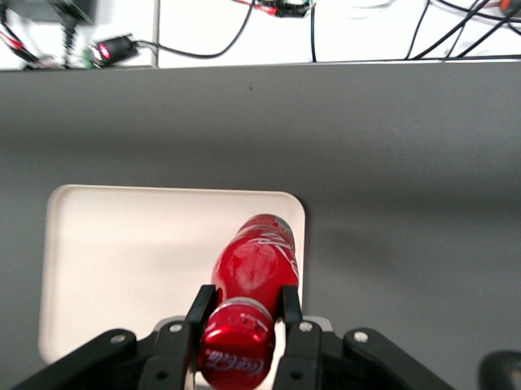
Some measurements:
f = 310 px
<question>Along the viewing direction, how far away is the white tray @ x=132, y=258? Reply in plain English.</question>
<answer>I'd say 452 millimeters.</answer>
